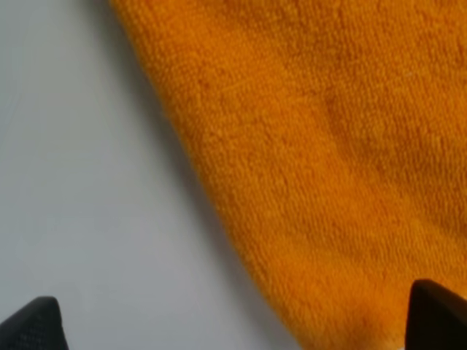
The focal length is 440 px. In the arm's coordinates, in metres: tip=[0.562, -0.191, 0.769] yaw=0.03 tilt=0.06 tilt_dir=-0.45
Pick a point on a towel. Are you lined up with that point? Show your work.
Towel: at (336, 174)
Going straight down, the gripper lands at: (241, 271)
Error right in the picture ≈ 0.027 m
Error up in the picture ≈ 0.026 m
Picture right, in the arm's axes = (cos(yaw), sin(yaw)) = (cos(0.03), sin(0.03)) = (1.000, 0.030)
Picture up, in the arm's axes = (-sin(yaw), cos(yaw)) = (-0.030, 1.000)
Move = error right * picture right + error up * picture up = 0.027 * (1.000, 0.030) + 0.026 * (-0.030, 1.000) = (0.026, 0.027) m
Target = tip + move = (0.562, -0.191) + (0.026, 0.027) = (0.588, -0.164) m
Distance to move = sqrt(0.026^2 + 0.027^2) = 0.037 m
Lined up (within 0.02 m)? 0.037 >= 0.02, so no
